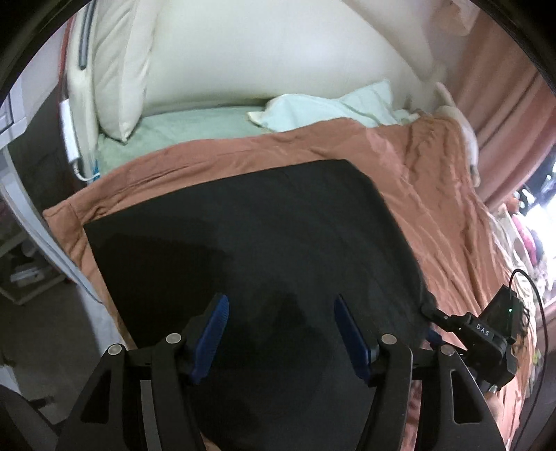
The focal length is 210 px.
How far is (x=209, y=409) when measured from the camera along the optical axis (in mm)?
104

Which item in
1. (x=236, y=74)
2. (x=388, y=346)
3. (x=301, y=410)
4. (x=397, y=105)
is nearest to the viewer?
(x=388, y=346)

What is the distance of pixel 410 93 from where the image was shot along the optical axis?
0.774m

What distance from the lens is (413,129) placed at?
0.622 meters

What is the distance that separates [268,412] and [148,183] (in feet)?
0.823

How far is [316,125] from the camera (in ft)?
1.293

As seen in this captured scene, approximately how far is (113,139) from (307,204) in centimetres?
32.7

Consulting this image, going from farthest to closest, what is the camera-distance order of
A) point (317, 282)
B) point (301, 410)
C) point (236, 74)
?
1. point (236, 74)
2. point (317, 282)
3. point (301, 410)

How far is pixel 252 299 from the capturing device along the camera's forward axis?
15.7 cm

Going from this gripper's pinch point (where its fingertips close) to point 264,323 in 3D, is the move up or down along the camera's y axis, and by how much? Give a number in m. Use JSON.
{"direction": "down", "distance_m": 0.027}

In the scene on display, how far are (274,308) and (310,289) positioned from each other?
3.8 cm

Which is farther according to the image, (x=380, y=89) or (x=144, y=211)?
(x=380, y=89)

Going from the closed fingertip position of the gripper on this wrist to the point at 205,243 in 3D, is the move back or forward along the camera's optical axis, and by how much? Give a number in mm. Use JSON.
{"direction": "forward", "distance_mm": 29}

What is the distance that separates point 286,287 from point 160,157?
20.2cm

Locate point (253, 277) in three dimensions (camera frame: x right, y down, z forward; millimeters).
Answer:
(-19, 29, 166)

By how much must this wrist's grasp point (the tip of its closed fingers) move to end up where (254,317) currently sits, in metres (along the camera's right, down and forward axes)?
(-0.017, 0.022, 0.019)

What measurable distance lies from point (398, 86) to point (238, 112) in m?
0.795

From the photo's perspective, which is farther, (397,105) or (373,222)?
(397,105)

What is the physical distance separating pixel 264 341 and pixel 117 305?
0.108 metres

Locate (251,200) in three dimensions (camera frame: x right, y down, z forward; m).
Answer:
(-0.026, -0.039, 0.201)

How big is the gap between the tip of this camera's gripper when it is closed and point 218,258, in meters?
0.059

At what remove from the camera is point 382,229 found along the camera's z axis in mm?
261

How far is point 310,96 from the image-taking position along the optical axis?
0.463 meters

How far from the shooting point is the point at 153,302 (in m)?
0.121

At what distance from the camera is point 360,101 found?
21.09 inches

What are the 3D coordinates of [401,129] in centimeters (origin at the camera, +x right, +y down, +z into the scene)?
(46.1, -41.6, 62.1)

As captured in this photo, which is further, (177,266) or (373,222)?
(373,222)
